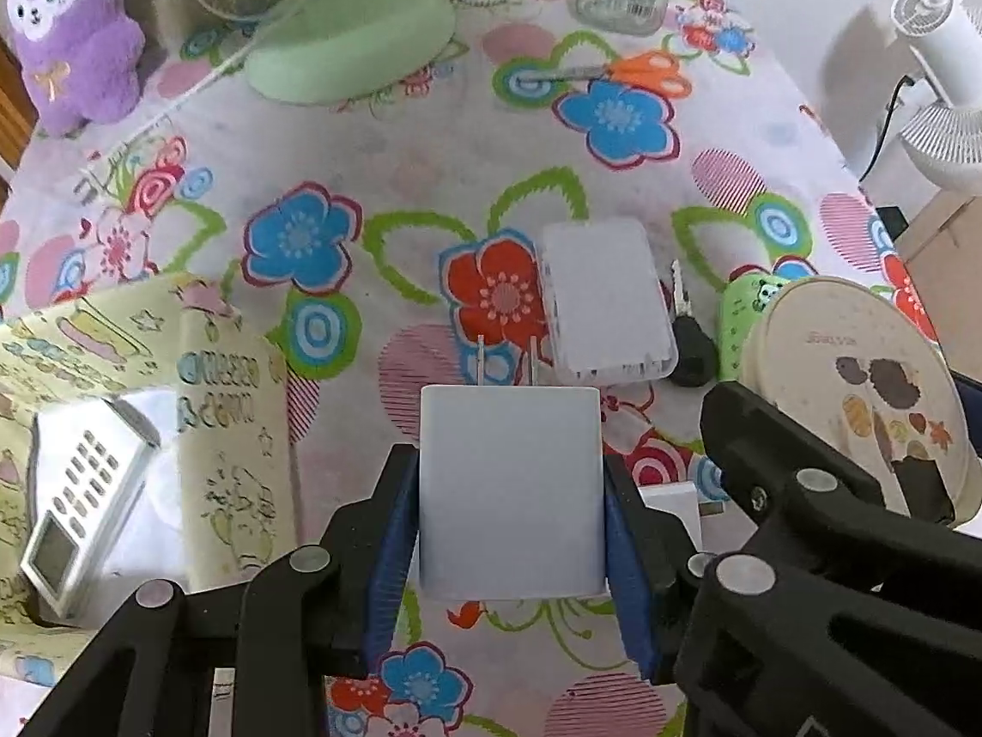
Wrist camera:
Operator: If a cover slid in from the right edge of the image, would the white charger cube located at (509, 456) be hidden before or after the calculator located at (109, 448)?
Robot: before
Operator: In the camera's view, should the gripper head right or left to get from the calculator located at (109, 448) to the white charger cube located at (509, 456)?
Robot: right
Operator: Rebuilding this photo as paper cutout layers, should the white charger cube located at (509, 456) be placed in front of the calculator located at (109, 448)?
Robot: yes
